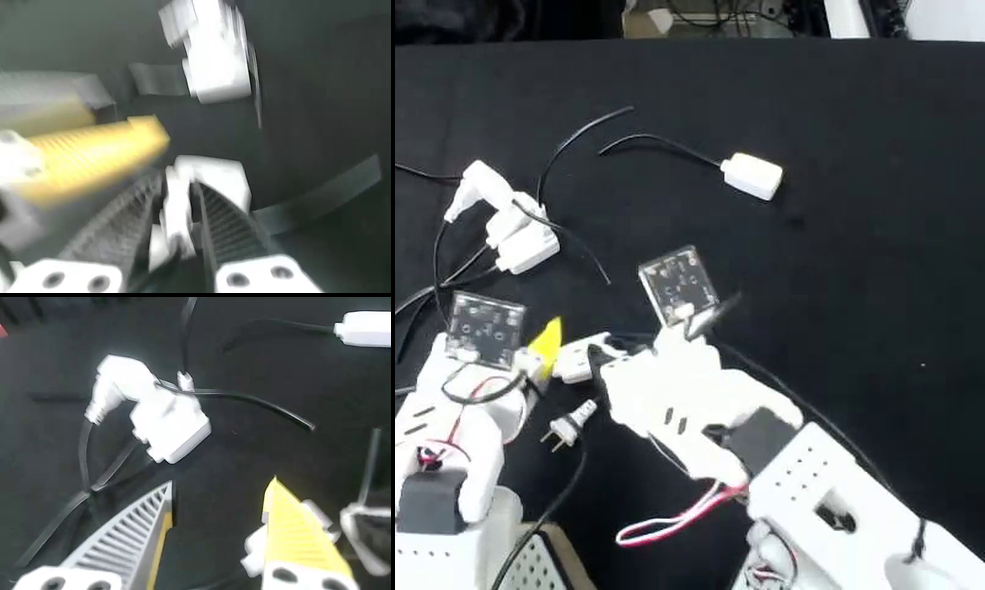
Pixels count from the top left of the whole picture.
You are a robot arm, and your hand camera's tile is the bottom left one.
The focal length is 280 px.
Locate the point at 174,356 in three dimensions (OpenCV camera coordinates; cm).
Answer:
(-1.6, -9.4, 31.3)

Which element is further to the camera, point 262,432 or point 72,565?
point 262,432

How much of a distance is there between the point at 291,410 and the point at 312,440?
0.035 meters

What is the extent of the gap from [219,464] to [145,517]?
0.445ft

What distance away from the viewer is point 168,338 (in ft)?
1.098

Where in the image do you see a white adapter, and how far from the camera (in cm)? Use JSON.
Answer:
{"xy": [367, 328], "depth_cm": 27.0}

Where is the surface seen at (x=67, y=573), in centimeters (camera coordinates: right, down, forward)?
(-3.1, 3.4, 7.1)

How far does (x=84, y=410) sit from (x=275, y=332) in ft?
0.740

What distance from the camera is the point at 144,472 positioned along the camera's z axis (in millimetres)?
234

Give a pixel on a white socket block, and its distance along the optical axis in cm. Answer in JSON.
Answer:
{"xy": [168, 422], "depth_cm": 23.7}

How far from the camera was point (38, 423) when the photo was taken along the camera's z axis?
283 millimetres

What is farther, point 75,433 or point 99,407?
point 75,433

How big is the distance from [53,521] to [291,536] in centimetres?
19.7

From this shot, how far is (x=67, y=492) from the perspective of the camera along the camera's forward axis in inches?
9.24

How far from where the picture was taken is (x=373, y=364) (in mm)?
270

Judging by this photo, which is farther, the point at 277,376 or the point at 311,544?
the point at 277,376

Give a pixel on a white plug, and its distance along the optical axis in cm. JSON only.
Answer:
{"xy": [119, 386], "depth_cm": 24.4}

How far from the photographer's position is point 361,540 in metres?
0.107

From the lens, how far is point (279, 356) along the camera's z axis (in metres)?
0.292

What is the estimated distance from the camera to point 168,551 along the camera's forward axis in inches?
7.77
